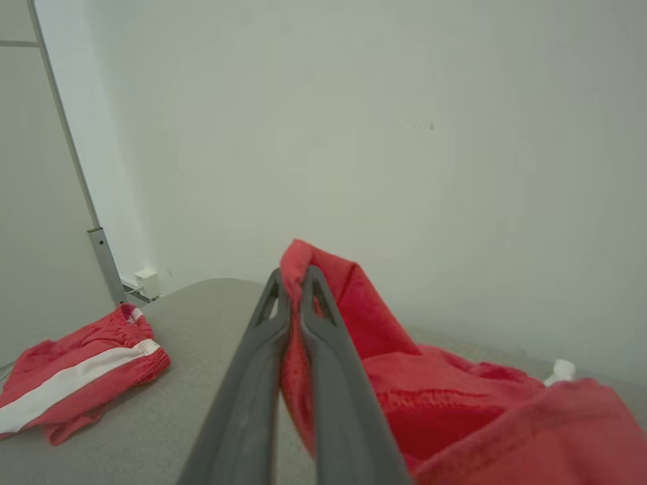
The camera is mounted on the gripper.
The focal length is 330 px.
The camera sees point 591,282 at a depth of 0.438 metres.
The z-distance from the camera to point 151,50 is 0.819 metres.
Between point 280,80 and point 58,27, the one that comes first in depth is point 280,80.
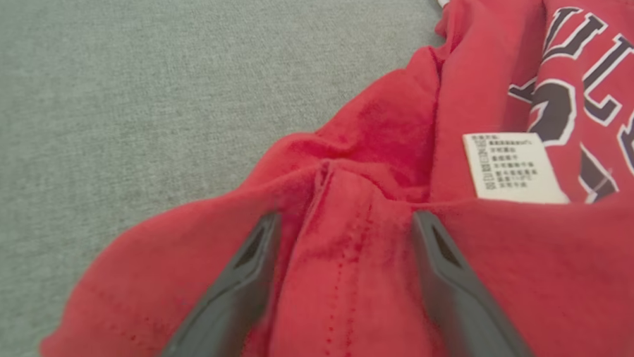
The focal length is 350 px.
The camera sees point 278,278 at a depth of 0.092 metres.
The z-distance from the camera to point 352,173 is 0.111 metres.
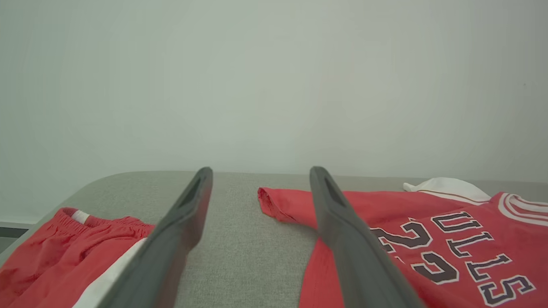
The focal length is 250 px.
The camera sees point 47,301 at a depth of 0.169 metres.
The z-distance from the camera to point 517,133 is 0.678 metres.
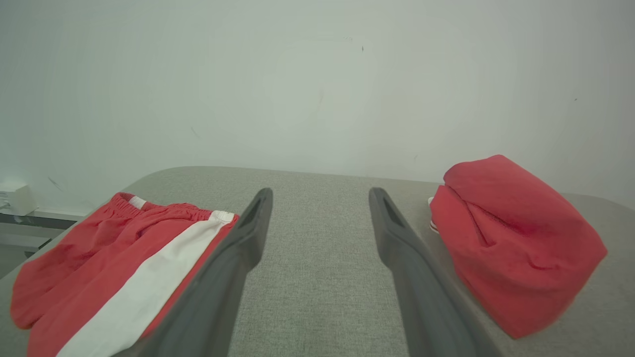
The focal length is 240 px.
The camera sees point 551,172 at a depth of 0.663 metres.
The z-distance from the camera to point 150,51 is 0.543 metres.
